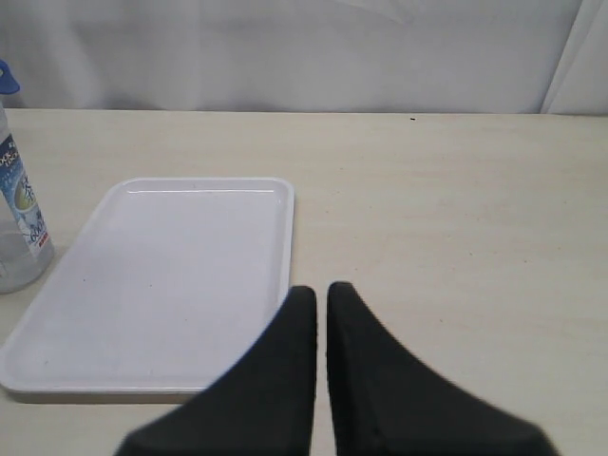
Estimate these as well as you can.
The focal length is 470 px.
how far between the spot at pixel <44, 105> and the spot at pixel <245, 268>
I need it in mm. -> ~537 mm
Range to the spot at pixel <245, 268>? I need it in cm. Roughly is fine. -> I'd say 41 cm.
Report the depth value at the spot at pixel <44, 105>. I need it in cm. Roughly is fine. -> Roughly 75 cm.
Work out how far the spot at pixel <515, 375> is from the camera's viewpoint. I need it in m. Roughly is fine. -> I'd say 0.32 m.
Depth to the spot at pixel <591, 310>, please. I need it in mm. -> About 362 mm.
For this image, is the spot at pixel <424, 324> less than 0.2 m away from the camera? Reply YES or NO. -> NO
